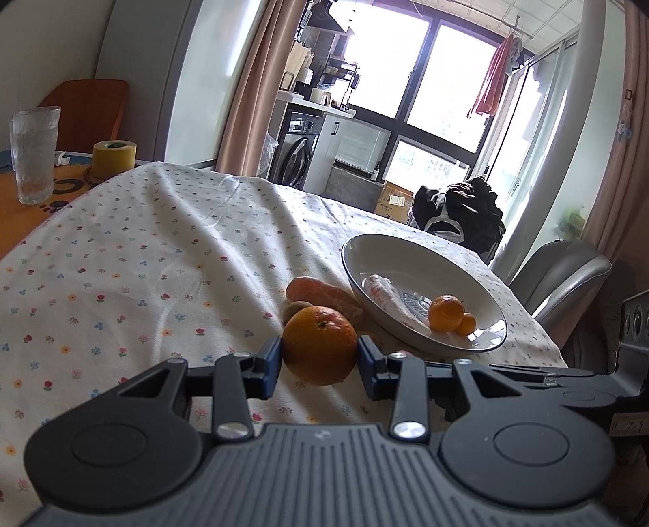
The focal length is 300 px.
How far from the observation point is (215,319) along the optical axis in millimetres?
226

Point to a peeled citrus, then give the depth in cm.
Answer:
(324, 294), 27.0 cm

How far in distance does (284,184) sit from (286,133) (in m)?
0.38

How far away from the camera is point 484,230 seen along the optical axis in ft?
3.75

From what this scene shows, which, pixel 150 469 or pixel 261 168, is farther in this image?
pixel 261 168

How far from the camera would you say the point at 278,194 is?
0.47 metres

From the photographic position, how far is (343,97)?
97.42 inches

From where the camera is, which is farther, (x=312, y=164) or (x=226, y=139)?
(x=312, y=164)

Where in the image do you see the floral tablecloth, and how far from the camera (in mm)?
[141, 251], 260 mm

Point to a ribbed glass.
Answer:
(33, 155)

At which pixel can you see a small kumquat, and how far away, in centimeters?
[465, 323], 29.4 centimeters

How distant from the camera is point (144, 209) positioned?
1.074 ft

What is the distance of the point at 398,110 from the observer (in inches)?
97.52

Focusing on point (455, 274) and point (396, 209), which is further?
point (396, 209)

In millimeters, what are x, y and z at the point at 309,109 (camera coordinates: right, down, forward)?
(-72, -1027, 1733)

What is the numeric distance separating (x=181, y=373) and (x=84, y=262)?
220 millimetres

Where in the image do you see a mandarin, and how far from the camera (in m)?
(445,312), 0.284 m

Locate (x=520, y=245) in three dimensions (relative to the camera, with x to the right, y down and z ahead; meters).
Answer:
(0.917, -0.118, 1.166)

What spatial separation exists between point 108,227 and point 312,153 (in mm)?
2011

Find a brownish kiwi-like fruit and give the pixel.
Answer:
[292,310]

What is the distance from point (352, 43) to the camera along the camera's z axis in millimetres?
2326

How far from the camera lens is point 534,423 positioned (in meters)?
0.05

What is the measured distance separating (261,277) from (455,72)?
2874 millimetres
